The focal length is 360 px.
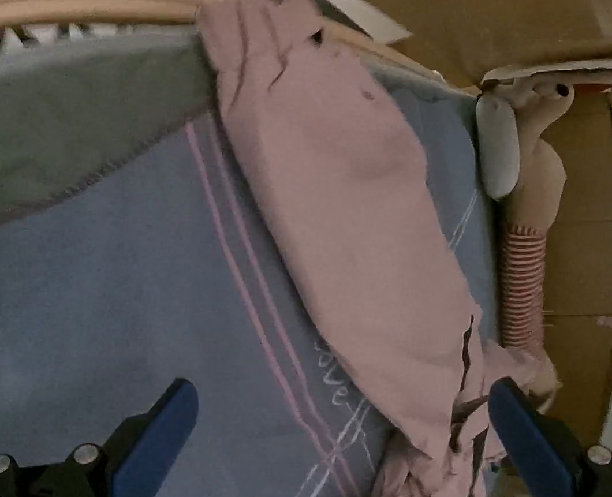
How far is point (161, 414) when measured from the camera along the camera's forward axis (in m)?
0.084

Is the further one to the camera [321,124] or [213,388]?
[321,124]

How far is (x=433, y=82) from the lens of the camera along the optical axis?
1.653 feet

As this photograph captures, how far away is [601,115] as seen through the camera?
817 millimetres

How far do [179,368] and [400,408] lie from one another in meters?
0.176

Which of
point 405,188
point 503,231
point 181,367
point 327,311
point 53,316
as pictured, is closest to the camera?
point 53,316

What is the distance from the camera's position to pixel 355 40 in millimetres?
367

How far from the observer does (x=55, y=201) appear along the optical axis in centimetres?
9.9

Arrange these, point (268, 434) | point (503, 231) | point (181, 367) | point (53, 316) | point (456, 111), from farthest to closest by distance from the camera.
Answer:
point (503, 231)
point (456, 111)
point (268, 434)
point (181, 367)
point (53, 316)

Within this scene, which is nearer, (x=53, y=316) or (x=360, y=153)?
(x=53, y=316)

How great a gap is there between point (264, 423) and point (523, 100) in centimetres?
87.8

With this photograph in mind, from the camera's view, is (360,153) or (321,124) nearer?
(321,124)

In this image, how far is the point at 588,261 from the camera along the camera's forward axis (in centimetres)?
99.2

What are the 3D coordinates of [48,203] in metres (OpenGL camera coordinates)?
(-0.088, 0.017, -0.097)

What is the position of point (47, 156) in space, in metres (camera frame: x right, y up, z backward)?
(-0.091, 0.034, -0.096)

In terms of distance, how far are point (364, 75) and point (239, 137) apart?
0.106 meters

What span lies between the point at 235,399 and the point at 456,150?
0.573 meters

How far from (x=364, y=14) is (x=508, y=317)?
0.956 m

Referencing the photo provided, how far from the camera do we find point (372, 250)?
0.226 meters

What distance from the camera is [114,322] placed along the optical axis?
114 millimetres

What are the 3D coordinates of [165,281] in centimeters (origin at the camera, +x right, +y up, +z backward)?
(-5.7, -1.2, -13.5)

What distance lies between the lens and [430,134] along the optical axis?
0.444 m
